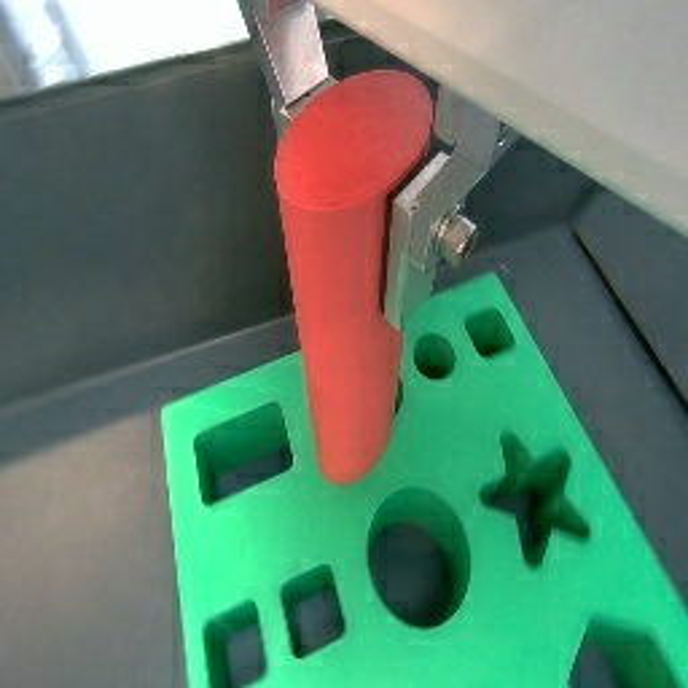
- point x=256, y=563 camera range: 21.1 centimeters
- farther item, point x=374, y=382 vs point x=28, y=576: point x=28, y=576
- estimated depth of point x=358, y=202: 10.5 centimeters
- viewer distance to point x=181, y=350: 32.3 centimeters
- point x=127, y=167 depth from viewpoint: 25.1 centimeters
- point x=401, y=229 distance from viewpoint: 10.9 centimeters
